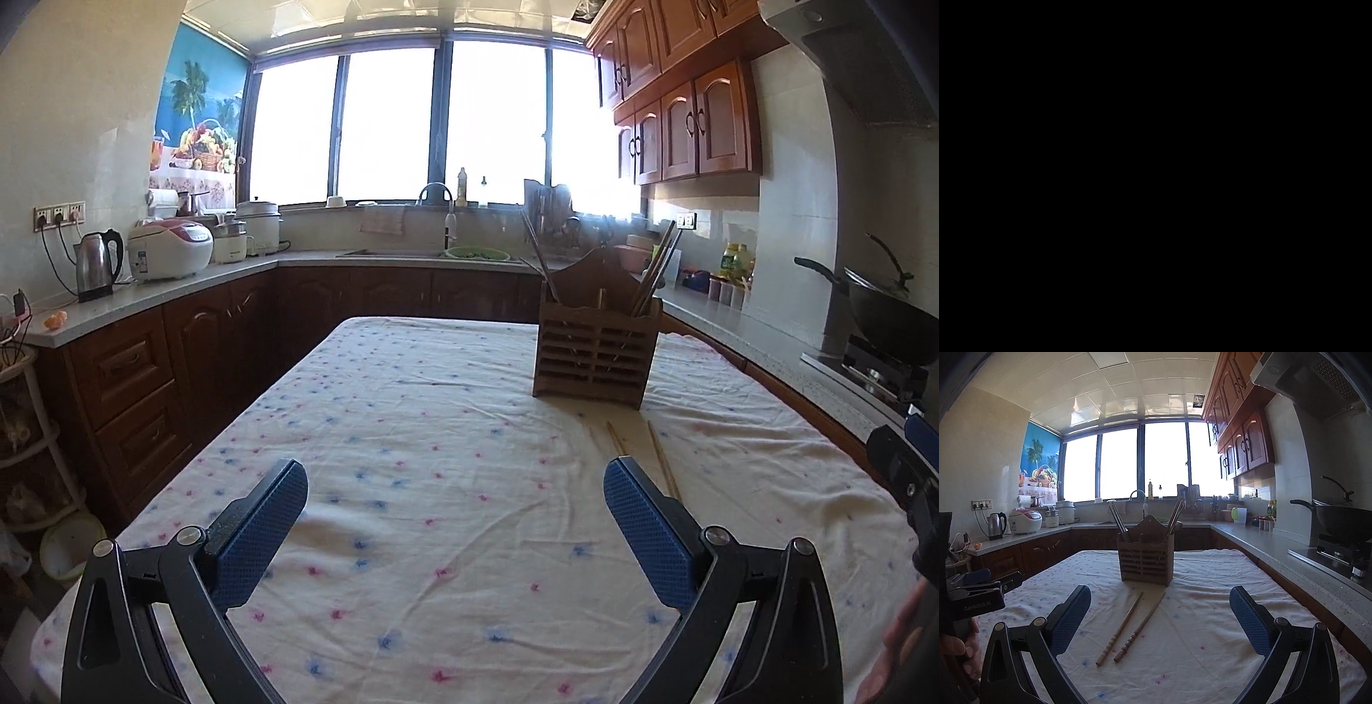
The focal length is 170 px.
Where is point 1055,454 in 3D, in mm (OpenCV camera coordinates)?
(-1629, -1312, 2001)

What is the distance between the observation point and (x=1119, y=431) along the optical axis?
2.106 m

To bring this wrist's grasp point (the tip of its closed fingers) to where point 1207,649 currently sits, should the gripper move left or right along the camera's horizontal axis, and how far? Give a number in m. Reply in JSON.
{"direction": "right", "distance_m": 0.071}

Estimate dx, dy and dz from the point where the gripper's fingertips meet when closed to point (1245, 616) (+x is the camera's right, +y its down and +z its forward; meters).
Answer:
(0.048, 0.008, -0.051)

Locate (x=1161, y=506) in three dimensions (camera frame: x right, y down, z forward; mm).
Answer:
(34, -375, 2008)

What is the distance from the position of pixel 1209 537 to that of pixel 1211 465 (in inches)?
46.21

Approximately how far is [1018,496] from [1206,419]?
2.539 m

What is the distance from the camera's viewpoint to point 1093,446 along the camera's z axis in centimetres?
215.5

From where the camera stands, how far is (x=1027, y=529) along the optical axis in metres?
1.093

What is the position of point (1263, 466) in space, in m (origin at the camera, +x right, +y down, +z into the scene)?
(0.733, -0.501, 0.935)

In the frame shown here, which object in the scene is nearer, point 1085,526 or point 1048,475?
point 1085,526

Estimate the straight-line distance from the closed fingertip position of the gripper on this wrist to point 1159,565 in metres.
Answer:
0.303

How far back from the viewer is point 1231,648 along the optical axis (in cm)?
19.6

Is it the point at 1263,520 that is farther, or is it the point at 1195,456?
the point at 1195,456

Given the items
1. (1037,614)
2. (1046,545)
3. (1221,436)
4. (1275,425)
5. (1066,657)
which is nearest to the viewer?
(1066,657)

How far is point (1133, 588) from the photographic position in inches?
16.48

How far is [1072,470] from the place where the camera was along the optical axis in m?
2.246

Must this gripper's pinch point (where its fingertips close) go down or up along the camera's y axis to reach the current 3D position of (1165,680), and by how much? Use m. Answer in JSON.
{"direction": "down", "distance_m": 0.142}

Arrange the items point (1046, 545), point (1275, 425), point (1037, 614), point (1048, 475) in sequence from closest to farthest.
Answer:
point (1037, 614)
point (1275, 425)
point (1046, 545)
point (1048, 475)

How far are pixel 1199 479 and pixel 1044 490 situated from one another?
2.183 m

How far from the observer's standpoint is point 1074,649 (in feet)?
0.632

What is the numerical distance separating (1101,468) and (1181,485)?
4.025ft

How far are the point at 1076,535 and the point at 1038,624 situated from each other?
176.1 cm

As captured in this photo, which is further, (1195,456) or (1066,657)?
(1195,456)

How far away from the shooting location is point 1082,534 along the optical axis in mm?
1606

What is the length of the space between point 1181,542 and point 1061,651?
58.44 inches

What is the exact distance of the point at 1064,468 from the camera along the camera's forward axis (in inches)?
87.63
